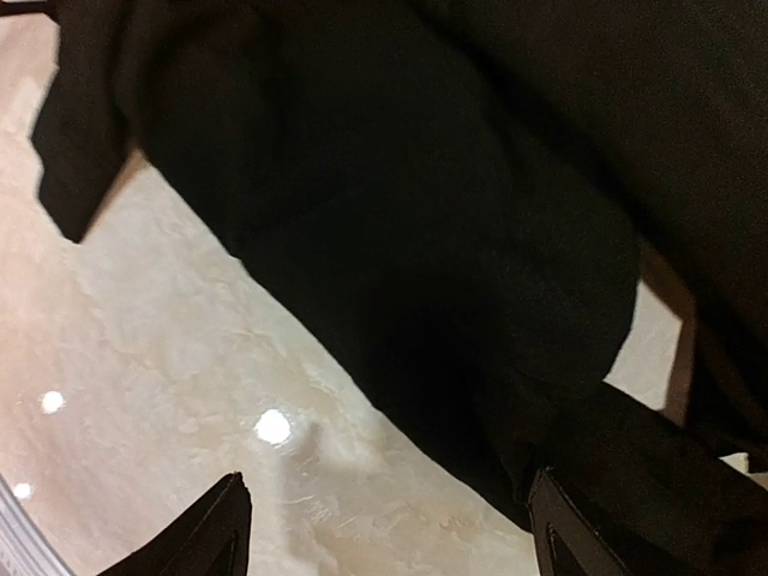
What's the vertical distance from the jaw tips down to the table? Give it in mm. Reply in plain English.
The tips are 71 millimetres up.

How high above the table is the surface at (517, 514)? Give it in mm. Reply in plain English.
Its height is 16 millimetres.

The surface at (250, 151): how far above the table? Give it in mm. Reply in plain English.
It's 31 millimetres up.

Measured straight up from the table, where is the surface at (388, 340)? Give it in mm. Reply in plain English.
Its height is 22 millimetres.

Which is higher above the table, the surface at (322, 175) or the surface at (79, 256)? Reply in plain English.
The surface at (322, 175) is higher.

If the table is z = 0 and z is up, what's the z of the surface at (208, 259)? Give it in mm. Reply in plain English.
It's 0 millimetres up.

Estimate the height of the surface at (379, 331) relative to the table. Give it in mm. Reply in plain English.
Its height is 22 millimetres.

